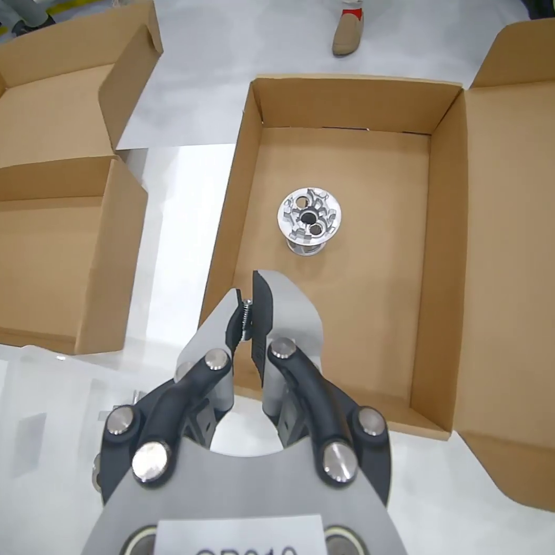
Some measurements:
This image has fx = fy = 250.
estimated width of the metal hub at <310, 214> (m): 0.058
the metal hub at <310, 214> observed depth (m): 0.246
